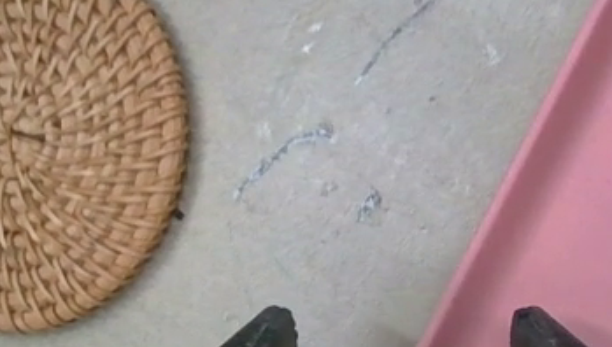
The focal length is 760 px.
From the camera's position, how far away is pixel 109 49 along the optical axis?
7.77 inches

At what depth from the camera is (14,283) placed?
199 millimetres

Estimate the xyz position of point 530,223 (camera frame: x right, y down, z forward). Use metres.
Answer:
(0.048, 0.011, 0.159)

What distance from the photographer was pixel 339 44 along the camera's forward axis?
0.595ft

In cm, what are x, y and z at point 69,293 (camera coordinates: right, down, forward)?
(-5.7, 3.0, 19.3)

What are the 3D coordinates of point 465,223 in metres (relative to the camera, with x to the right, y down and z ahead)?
(0.035, 0.011, 0.165)

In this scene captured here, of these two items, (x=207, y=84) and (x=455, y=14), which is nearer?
(x=455, y=14)

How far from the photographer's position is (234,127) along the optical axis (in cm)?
18.9

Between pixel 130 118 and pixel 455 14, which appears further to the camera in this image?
pixel 130 118

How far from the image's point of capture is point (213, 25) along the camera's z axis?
0.194 m

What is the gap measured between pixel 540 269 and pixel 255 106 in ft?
0.255

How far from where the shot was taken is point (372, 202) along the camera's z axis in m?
0.173

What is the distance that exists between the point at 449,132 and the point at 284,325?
2.39 inches

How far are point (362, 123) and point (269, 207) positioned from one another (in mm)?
30

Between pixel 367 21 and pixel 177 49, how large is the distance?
4.9 centimetres

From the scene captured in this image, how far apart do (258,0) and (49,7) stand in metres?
0.055

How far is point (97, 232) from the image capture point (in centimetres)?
19.1

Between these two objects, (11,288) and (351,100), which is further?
(11,288)

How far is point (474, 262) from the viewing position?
16.0 cm

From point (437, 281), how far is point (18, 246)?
10.7 centimetres

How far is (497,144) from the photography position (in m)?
0.164
